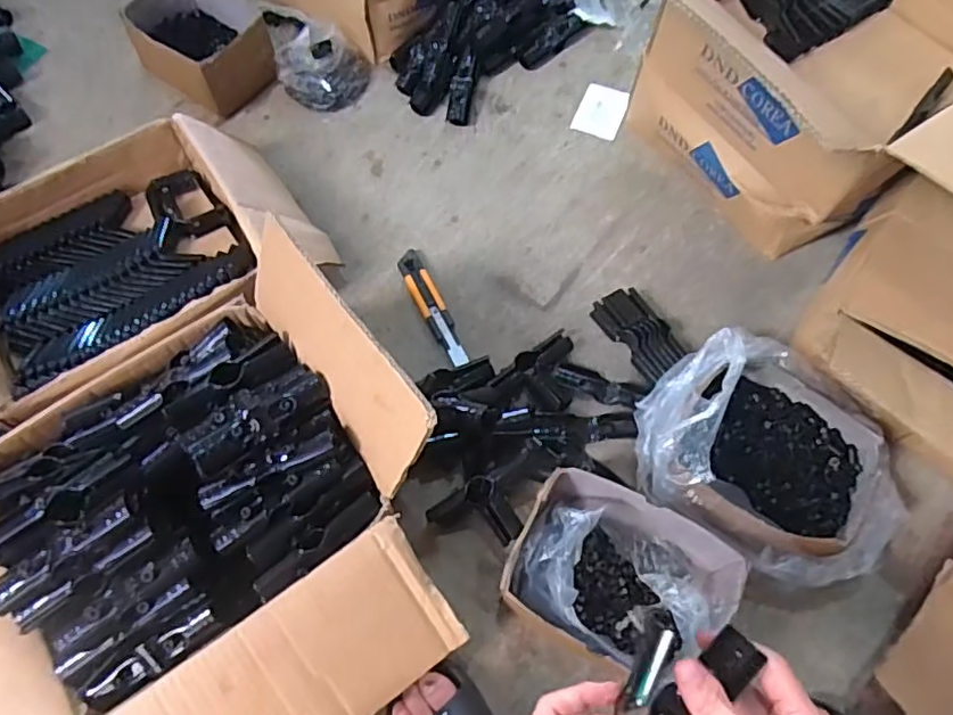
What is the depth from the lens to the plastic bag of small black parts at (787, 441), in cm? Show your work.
Edge pixels: (657, 380), (892, 538)
Actual size across the view ≈ 30.0 cm
Size in the image = √((892 - 657)² + (538 - 380)²) = 283 px
Focal length ≈ 660 px
Depth = focal length · actual size / size in the image = 660 · 30.0 / 283 = 70.0 cm
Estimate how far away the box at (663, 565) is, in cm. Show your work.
Edge pixels: (531, 508), (735, 613)
Actual size across the view ≈ 23.1 cm
Size in the image = √((735 - 531)² + (613 - 508)²) = 229 px
Depth = focal length · actual size / size in the image = 660 · 23.1 / 229 = 66.6 cm
